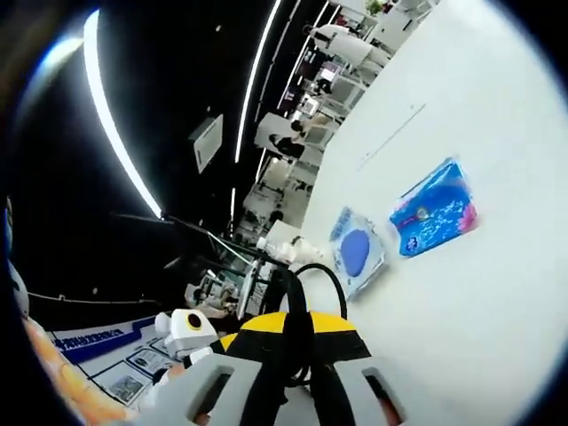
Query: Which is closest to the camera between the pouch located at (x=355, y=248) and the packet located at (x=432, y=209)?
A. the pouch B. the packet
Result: B.
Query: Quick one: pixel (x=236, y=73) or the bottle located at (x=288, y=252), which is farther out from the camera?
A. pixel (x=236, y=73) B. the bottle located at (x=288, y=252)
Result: A.
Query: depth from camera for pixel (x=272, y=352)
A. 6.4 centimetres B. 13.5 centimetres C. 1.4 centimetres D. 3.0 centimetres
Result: A.
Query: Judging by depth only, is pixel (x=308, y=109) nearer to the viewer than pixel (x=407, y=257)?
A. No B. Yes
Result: A.
